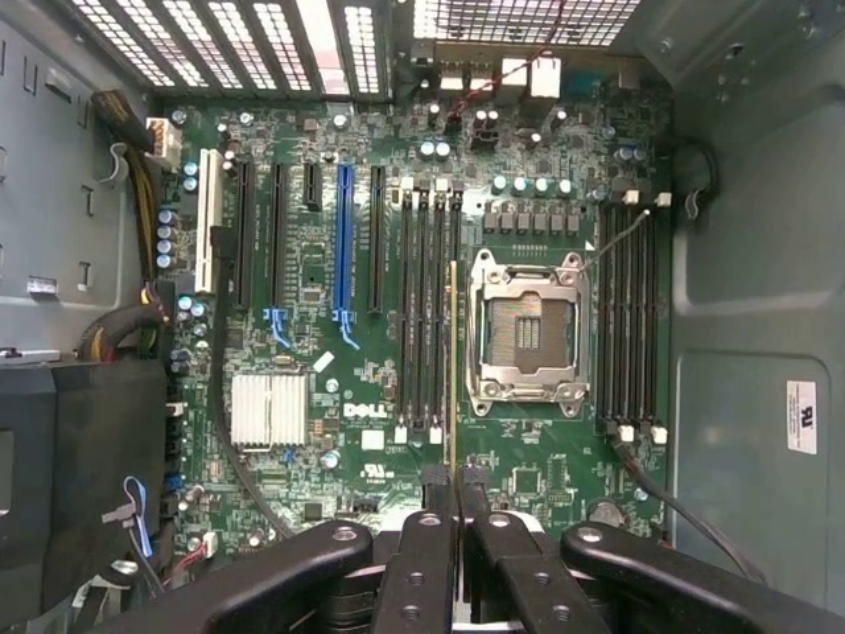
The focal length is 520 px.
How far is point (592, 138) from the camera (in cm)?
33.1
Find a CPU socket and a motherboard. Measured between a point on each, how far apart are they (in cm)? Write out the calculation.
CPU socket: at (526, 355), depth: about 32.4 cm
Motherboard: at (436, 311), depth: about 32.3 cm
Offset across the image: about 6.2 cm
Depth offset = 32.4 - 32.3 = 0.1 cm
Straight-line distance = sqrt(offset across the image^2 + depth offset^2) = sqrt(6.2^2 + 0.1^2) = 6.2 cm
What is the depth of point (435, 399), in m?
0.321
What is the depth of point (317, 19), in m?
0.243
